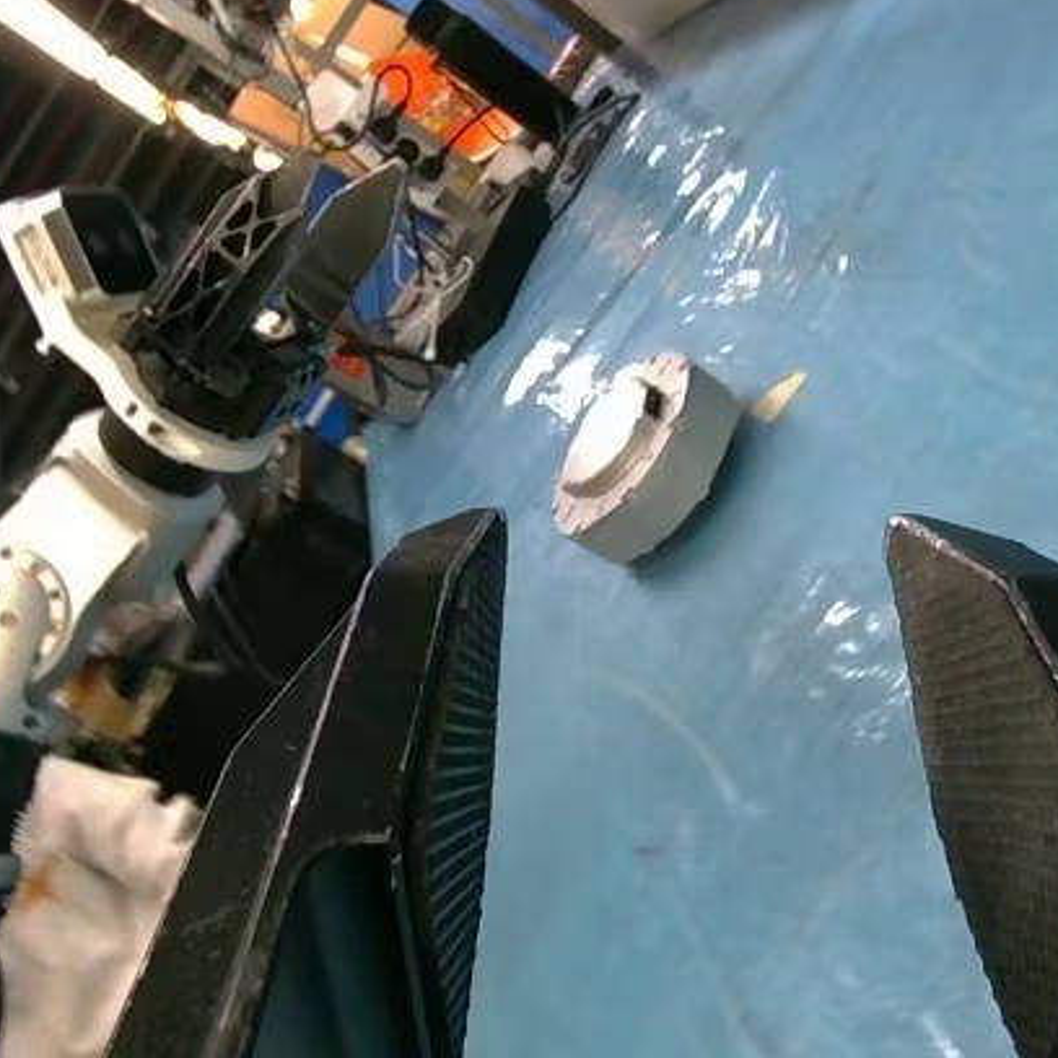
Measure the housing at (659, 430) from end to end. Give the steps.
Actual span ≈ 8.4 cm
Opposite edges: (591, 548), (698, 364)
Apparent span = √((698 − 591)² + (548 − 364)²) = 213 px
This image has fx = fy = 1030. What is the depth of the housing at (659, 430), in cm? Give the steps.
Distance from the camera = focal length × actual span / apparent span = 1030 × 8.4 / 213 = 40.6 cm
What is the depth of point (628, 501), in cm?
39.7
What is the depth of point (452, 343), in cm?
102.1
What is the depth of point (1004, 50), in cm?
41.2
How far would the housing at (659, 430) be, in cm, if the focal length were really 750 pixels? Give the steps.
Distance from the camera = focal length × actual span / apparent span = 750 × 8.4 / 213 = 29.6 cm
